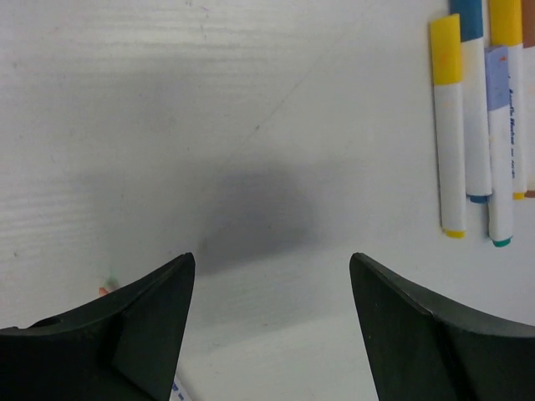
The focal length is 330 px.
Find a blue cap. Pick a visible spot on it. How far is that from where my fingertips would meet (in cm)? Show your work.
Where the fingertips would meet: pixel (271, 245), depth ≈ 14.9 cm
Blue cap: pixel (496, 64), depth ≈ 16.6 cm
Forward = object depth - fingertip depth = 16.6 - 14.9 = 1.7 cm
Right of the fingertips ≈ 11.5 cm
Down from the fingertips ≈ -9.0 cm
Distance = √(forward² + right² + down²) = √(1.7² + 11.5² + (-9.0)²) = 14.7 cm
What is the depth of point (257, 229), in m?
0.17
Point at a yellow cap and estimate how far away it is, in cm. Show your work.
Pixel: (445, 28)
Opposite edges: (444, 17), (448, 84)
Span in pixels = √((448 - 444)² + (84 - 17)²) = 67 px
Real span ≈ 3.0 cm
Distance from the camera = focal length · real span / span in pixels = 330 · 3.0 / 67 = 14.8 cm
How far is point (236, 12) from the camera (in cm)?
13.2
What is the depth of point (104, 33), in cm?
12.1
